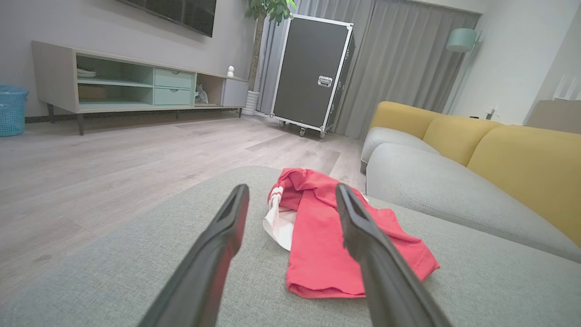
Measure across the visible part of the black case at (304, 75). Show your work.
Actual span ≈ 74.0 cm
Edges: (278, 70), (340, 82)
Span in the image = sqrt((340 - 278)^2 + (82 - 70)^2) = 63 px
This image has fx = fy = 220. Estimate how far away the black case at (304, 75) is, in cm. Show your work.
Distance from the camera = focal length * actual span / span in the image = 220 * 74.0 / 63 = 258.4 cm
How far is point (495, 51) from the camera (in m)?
2.150
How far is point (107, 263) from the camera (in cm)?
21.8
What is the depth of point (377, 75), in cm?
329.4
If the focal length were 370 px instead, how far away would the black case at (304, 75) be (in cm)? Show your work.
Distance from the camera = focal length * actual span / span in the image = 370 * 74.0 / 63 = 434.6 cm
